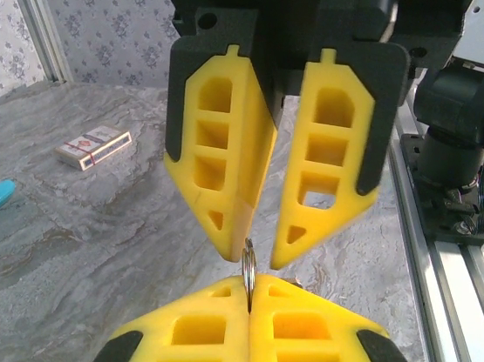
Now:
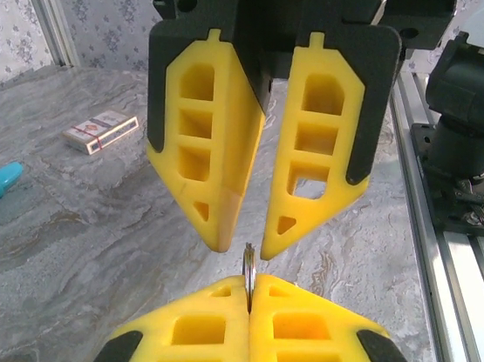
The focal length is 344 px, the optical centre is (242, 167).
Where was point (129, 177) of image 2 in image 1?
[122, 193]
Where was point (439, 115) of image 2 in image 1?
[426, 126]
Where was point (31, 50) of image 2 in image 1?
[24, 66]
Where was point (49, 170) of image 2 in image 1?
[42, 186]
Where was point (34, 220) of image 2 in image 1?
[27, 238]
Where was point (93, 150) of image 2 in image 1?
[86, 165]
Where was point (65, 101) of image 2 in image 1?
[58, 117]
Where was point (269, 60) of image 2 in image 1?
moved
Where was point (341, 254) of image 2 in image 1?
[334, 266]
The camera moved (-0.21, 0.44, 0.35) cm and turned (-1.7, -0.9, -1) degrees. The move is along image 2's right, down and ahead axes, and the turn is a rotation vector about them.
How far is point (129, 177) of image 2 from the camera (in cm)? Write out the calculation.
In image 1: (122, 193)
Lens distortion: small
With the camera's turn undone = (122, 193) rotated by (1.7, 0.9, 1) degrees = (128, 181)
Disparity in y = 181 - 177 = 4 px, too small to triangulate
Estimated depth ≈ 41.4 cm
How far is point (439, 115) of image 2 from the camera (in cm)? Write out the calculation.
In image 1: (426, 126)
Lens distortion: small
With the camera's turn undone = (426, 126) rotated by (1.7, 0.9, 1) degrees = (435, 119)
Disparity in x = 435 - 439 = -4 px, too small to triangulate
Estimated depth ≈ 51.6 cm
